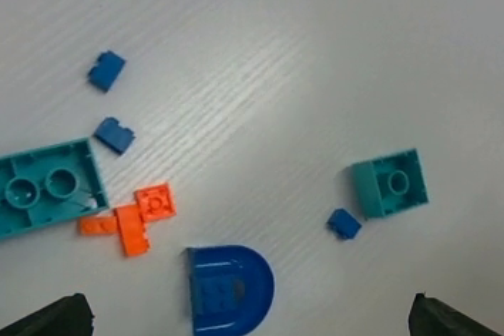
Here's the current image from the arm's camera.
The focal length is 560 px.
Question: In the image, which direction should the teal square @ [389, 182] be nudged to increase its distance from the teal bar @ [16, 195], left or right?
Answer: right

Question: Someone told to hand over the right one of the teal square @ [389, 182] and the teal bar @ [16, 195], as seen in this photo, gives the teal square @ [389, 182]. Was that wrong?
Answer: no

